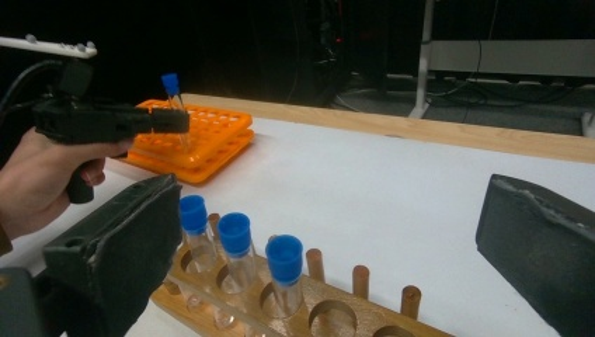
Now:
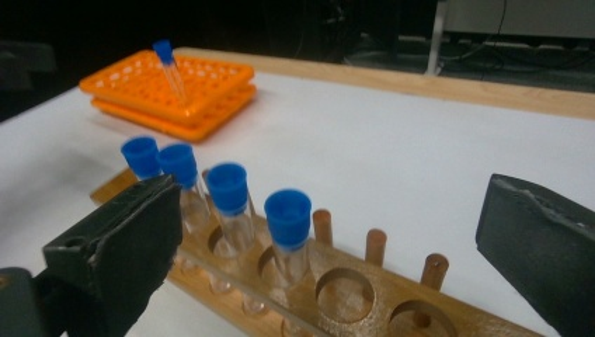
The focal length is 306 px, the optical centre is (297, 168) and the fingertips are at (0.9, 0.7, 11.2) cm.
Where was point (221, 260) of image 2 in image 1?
[227, 295]
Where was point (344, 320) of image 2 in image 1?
out of view
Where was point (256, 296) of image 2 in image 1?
[257, 327]
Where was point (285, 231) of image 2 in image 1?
[282, 269]
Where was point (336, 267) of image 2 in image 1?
[325, 299]
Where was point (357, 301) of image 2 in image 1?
[348, 331]
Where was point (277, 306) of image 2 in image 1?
[276, 335]
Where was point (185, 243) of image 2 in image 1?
[195, 280]
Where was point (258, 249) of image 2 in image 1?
[260, 285]
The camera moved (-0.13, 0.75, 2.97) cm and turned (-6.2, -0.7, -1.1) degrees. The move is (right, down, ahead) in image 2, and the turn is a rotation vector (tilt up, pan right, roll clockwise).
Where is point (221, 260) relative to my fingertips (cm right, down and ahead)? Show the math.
In image 1: (227, 295)
Lens distortion: small, but the point shifts too little to triangulate reliably
Depth by eye ~ 14.0 cm
Right of the camera = (x - centre x) * depth / focal length = (221 - 297) * 14.0 / 306 = -3.5 cm
Down from the camera = (y - centre y) * depth / focal length = (260 - 168) * 14.0 / 306 = 4.2 cm
Offset = (right, down, depth) - fingertips = (-3.5, 4.2, 14.0) - (0.9, 0.7, 11.2) = (-4.4, 3.5, 2.8) cm
Would closing now pinch that exact spot? no
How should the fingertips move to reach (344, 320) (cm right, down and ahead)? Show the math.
In image 1: out of view, so can't triangulate
Depth by eye ~ 11.8 cm
Right of the camera = (x - centre x) * depth / focal length = (344 - 297) * 11.8 / 306 = 1.8 cm
Down from the camera = (y - centre y) * depth / focal length = (320 - 168) * 11.8 / 306 = 5.9 cm
Offset = (right, down, depth) - fingertips = (1.8, 5.9, 11.8) - (0.9, 0.7, 11.2) = (0.9, 5.2, 0.6) cm
Would closing now pinch that exact spot? no
